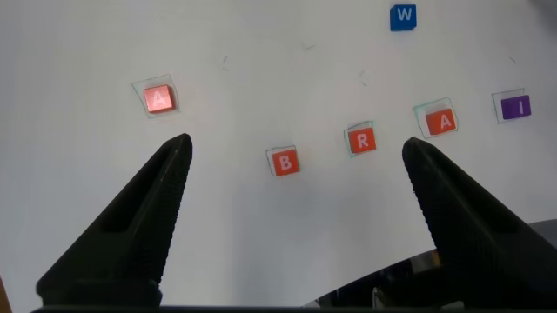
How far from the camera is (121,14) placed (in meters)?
0.348

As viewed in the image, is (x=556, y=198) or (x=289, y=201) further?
(x=556, y=198)

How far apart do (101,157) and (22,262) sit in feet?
0.531

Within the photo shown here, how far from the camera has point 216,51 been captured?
0.362 meters

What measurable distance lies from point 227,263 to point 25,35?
379 mm

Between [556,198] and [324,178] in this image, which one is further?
[556,198]

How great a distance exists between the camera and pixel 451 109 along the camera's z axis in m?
0.384

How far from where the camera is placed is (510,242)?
0.082 metres

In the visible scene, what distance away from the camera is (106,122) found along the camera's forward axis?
1.154 ft

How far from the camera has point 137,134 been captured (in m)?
0.356

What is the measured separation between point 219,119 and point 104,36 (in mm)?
175

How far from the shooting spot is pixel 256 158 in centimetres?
37.3

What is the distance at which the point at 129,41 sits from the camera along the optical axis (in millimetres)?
351

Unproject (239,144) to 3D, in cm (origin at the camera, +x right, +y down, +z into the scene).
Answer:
(-4.4, -1.4, 37.0)

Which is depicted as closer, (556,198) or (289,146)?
(289,146)

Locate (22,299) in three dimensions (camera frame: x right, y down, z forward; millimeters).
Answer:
(-314, 180, 349)

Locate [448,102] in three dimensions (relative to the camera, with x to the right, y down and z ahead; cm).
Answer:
(25.1, -7.6, 39.9)

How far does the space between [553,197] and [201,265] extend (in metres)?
0.530

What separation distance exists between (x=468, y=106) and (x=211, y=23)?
1.240ft

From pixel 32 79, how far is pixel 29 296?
0.271 metres

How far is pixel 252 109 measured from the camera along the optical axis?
0.370 m
